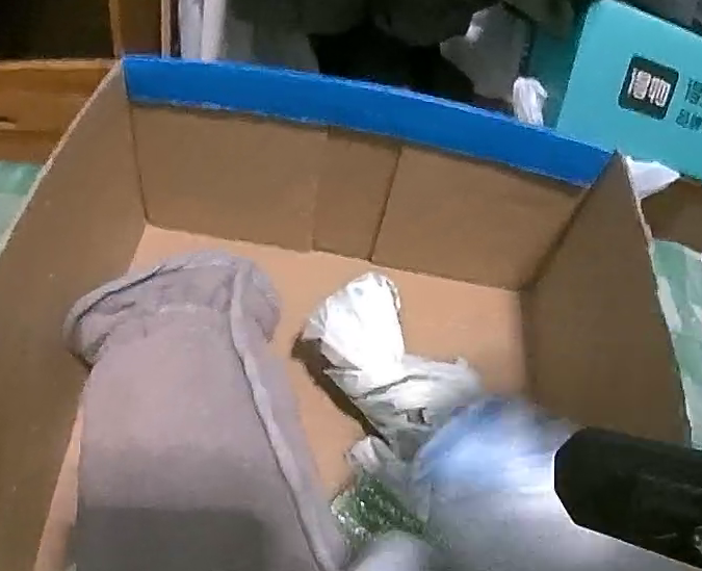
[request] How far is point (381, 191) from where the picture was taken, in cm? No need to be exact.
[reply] 30 centimeters from the camera.
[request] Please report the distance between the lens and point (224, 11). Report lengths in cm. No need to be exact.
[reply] I'd say 60 centimeters.
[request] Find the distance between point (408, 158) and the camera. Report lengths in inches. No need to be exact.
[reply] 11 inches from the camera.
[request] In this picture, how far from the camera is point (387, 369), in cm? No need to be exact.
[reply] Looks like 26 centimeters.
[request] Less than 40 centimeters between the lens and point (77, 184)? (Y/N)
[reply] Y
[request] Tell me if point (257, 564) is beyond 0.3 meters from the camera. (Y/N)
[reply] N
